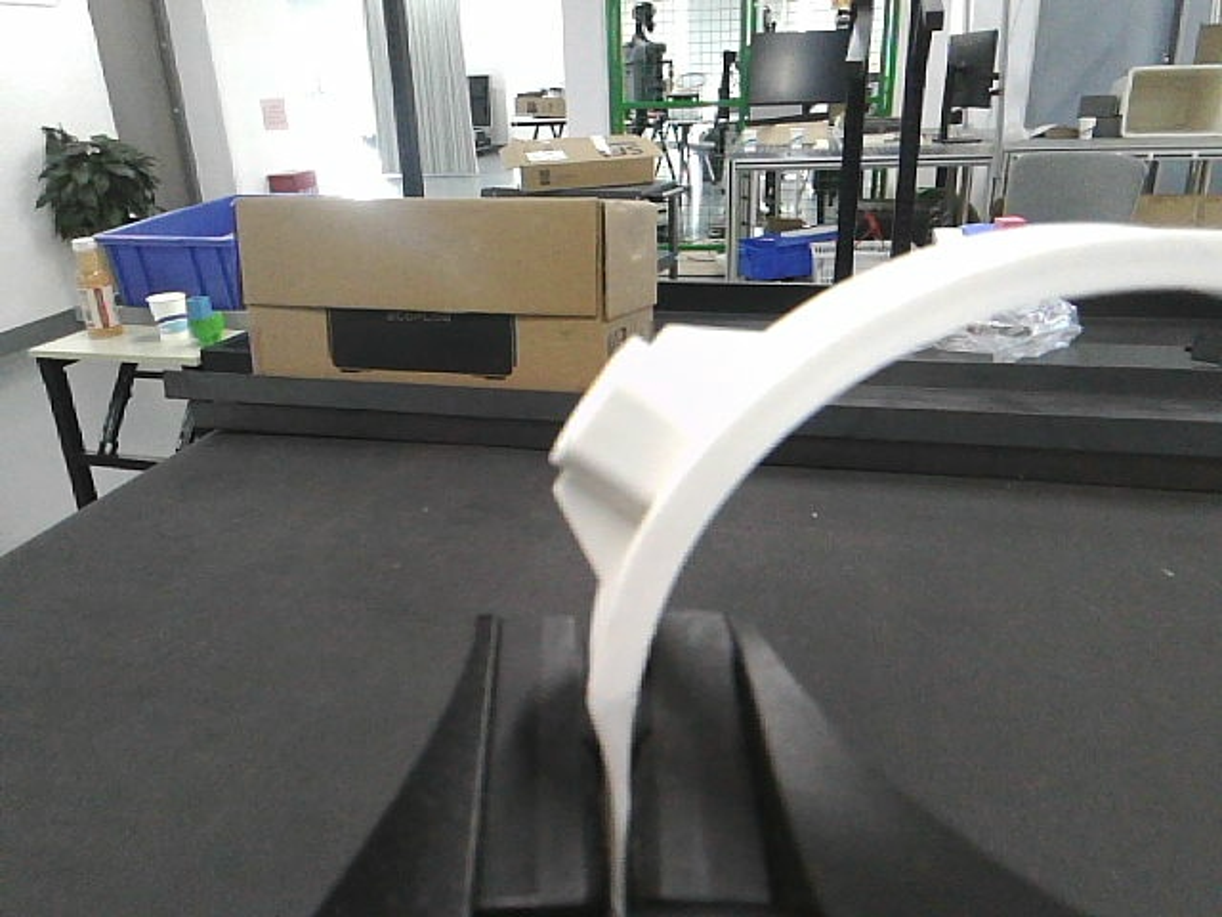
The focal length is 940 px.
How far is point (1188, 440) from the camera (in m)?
0.90
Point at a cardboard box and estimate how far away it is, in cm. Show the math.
Pixel: (449, 287)
Edge pixels: (243, 286), (655, 298)
Size in pixels = sqrt((655 - 243)**2 + (298 - 286)**2) = 412 px
True size ~ 49.4 cm
Distance from the camera = focal length * true size / size in pixels = 940 * 49.4 / 412 = 112.7 cm
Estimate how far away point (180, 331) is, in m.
1.70
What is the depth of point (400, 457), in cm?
109.8
